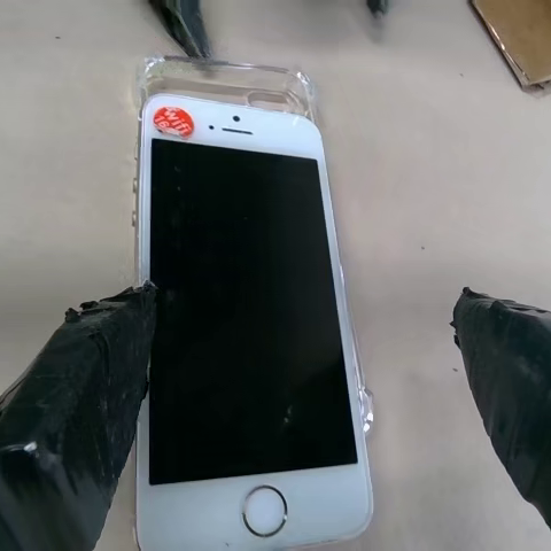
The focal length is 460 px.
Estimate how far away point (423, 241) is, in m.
0.15
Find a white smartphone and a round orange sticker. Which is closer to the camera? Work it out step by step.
White smartphone: at (254, 450), depth ≈ 10.7 cm
Round orange sticker: at (171, 119), depth ≈ 13.1 cm
Comparison: 10.7 < 13.1
Closer: white smartphone
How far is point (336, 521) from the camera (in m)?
0.11
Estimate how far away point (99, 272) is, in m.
0.11
